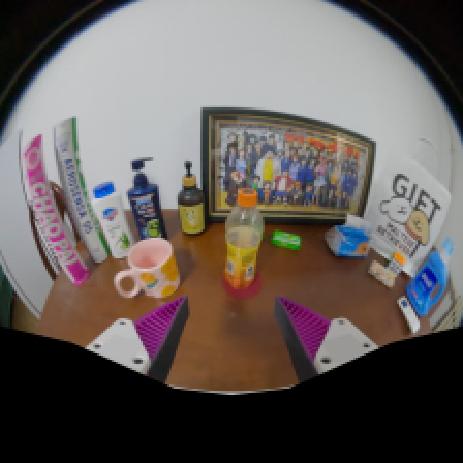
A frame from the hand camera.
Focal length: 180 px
I'm about to grab the orange-capped bottle. How wide is it?
Options: 5.7 cm | 11.2 cm | 22.3 cm
=> 5.7 cm
If I'm looking through this camera, how far away is the pink mug?
Options: 60.4 cm | 29.1 cm
=> 29.1 cm
